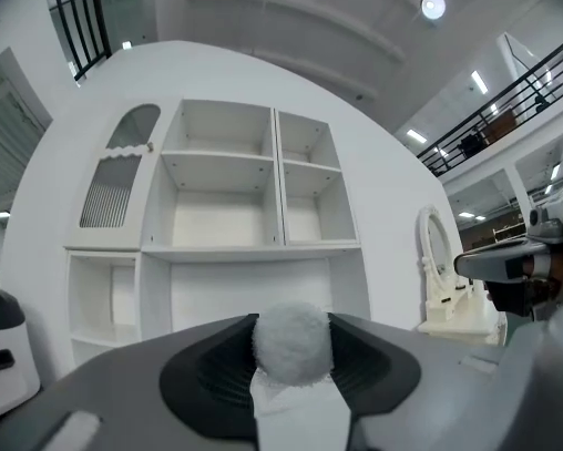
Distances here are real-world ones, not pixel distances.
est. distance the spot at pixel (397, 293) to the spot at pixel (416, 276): 25 centimeters
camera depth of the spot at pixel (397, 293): 81 centimeters
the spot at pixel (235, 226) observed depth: 69 centimeters
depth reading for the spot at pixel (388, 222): 96 centimeters
